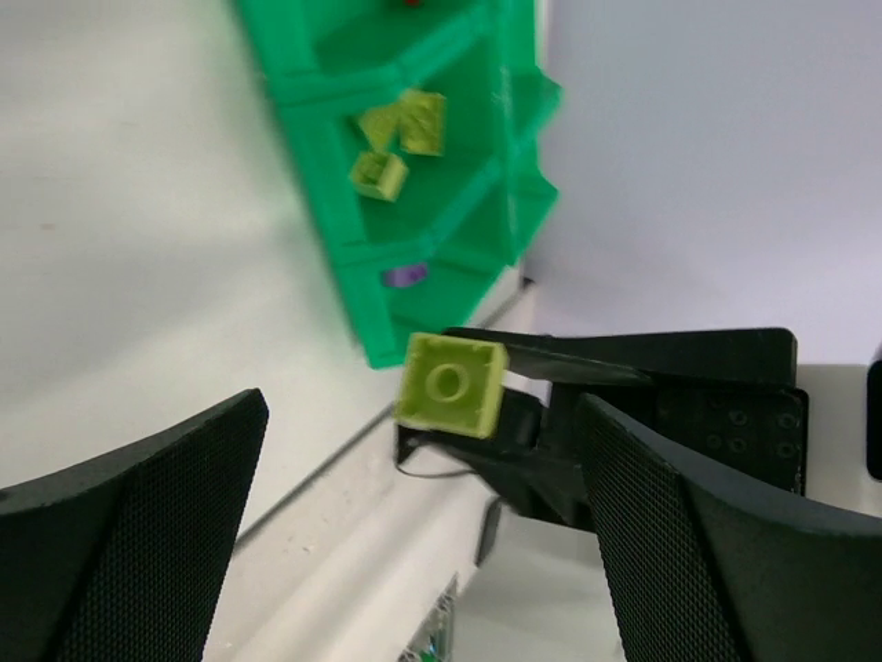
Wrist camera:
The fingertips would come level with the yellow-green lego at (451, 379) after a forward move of 2 centimeters.
